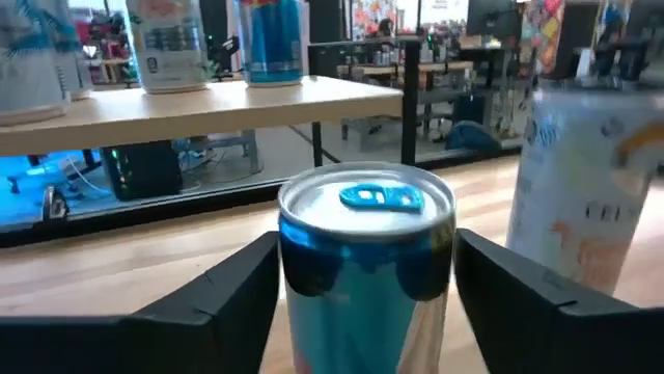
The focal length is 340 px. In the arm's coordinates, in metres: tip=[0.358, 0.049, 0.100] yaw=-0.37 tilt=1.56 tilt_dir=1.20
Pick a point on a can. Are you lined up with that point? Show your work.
Can: at (365, 260)
Where the gripper would land if lowered straight down: (365, 248)
Offset right in the picture ≈ -0.003 m
Offset up in the picture ≈ -0.027 m
Picture right, in the arm's axes = (cos(yaw), sin(yaw)) = (cos(-0.37), sin(-0.37)) = (0.932, -0.362)
Picture up, in the arm's axes = (-sin(yaw), cos(yaw)) = (0.362, 0.932)
Move = offset right × picture right + offset up × picture up = -0.003 × (0.932, -0.362) + (-0.027) × (0.362, 0.932) = (-0.013, -0.024) m
New position = tip + move = (0.358, 0.049) + (-0.013, -0.024) = (0.345, 0.025) m
Length of the move = √((-0.013)² + (-0.024)²) = 0.027 m
Lined up (within 0.02 m)? 0.027 ≥ 0.02, so no
